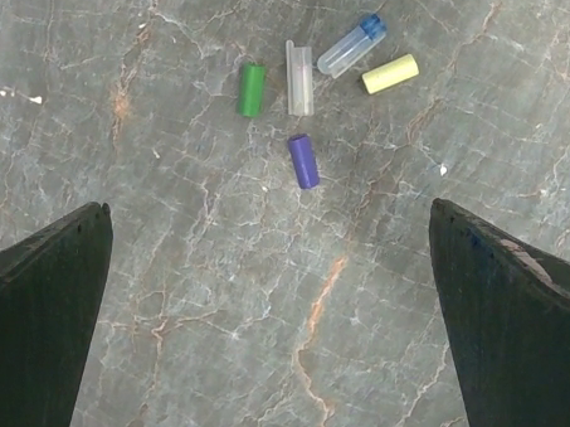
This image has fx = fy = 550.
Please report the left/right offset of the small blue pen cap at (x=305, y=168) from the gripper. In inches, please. 0.8 inches right to line up with the small blue pen cap at (x=305, y=168).
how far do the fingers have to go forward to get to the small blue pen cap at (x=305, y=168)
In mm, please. Roughly 113 millimetres ahead of the tips.
